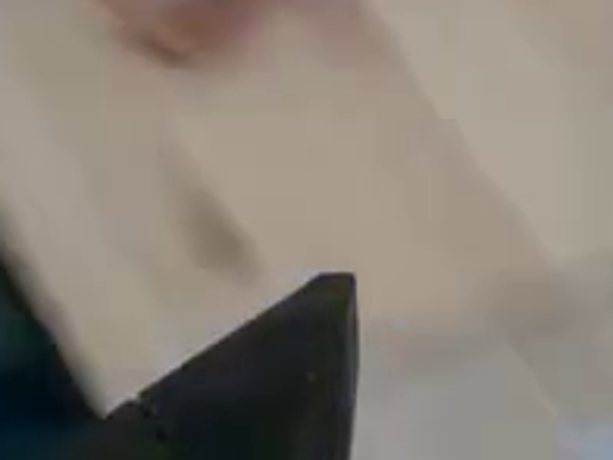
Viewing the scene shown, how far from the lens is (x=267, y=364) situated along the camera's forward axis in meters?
0.082

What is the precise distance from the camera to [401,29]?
0.346 m

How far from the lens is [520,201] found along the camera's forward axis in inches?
13.18

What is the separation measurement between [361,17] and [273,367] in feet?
0.936

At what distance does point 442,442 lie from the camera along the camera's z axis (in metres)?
0.360

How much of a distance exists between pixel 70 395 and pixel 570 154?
231 mm

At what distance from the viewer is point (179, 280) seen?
15.85 inches

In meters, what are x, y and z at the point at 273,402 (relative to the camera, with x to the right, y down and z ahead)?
(-0.002, 0.013, 0.077)

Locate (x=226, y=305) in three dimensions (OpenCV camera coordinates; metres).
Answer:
(-0.028, 0.027, 0.394)

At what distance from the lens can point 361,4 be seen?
0.352m

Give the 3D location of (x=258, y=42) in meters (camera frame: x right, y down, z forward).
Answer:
(-0.017, -0.069, 0.373)

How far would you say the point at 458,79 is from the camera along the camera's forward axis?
33.9 centimetres

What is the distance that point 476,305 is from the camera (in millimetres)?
347

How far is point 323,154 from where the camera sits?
0.367 meters
